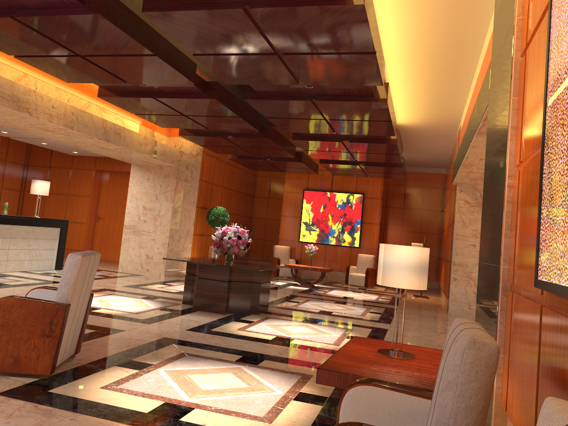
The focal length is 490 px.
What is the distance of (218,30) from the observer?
5028 mm

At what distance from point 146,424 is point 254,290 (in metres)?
4.68

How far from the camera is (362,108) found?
7.42m

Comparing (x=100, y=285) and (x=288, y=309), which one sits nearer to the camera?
(x=288, y=309)

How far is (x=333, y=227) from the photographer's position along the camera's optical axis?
15741 mm

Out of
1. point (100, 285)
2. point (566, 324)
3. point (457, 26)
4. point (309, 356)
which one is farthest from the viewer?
point (100, 285)

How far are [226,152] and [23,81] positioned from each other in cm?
562

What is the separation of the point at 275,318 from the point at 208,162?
8.04m

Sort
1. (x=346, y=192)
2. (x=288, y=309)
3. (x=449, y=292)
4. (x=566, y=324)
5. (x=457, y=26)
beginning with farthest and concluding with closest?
(x=346, y=192) → (x=449, y=292) → (x=288, y=309) → (x=457, y=26) → (x=566, y=324)

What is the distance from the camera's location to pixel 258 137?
34.5ft

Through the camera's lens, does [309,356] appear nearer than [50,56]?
Yes

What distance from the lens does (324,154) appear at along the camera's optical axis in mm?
11636

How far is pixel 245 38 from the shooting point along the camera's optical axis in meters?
5.17

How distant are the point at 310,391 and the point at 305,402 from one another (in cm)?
30

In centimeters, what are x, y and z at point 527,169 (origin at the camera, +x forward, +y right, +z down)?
(296, 147, -14)

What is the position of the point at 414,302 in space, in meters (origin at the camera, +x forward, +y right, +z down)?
(11.76, 3.13, 2.61)

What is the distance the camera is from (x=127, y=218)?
1250cm

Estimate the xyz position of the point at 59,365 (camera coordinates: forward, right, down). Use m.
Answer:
(4.12, -1.88, 1.44)

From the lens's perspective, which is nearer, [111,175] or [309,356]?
[309,356]

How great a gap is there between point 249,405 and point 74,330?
1654 mm

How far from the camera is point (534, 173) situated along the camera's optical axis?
2.77 metres

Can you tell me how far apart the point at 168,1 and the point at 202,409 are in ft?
11.9

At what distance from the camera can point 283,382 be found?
14.0 feet
